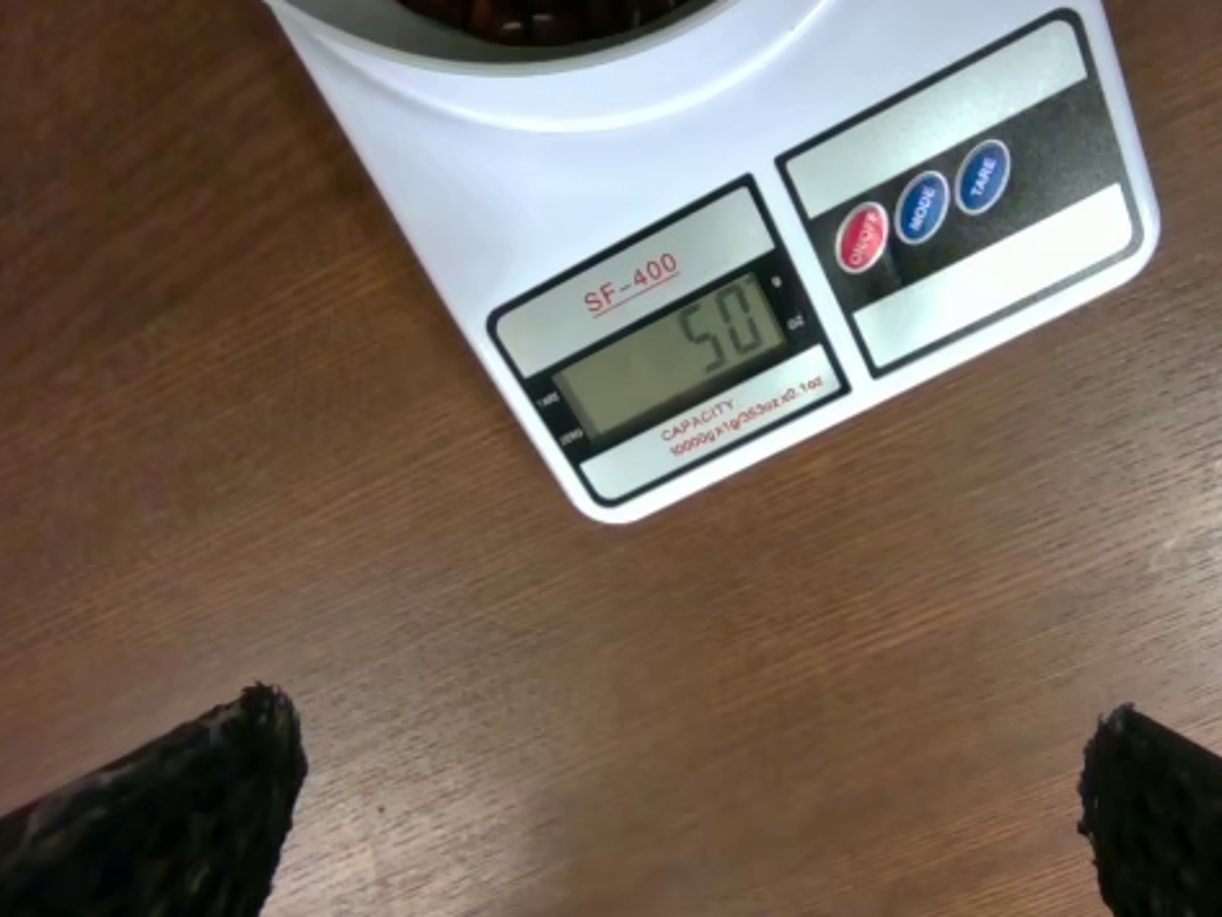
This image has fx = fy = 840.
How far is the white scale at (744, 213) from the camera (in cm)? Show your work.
True span ≈ 16.6 cm
Edges: (418, 253), (1150, 253)
Span in pixels = 1150 - 418 = 732 px
Distance = focal length * true span / span in pixels = 840 * 16.6 / 732 = 19.0 cm
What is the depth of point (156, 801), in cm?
7.5
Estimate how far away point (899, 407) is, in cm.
21.8
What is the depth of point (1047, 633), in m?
0.235
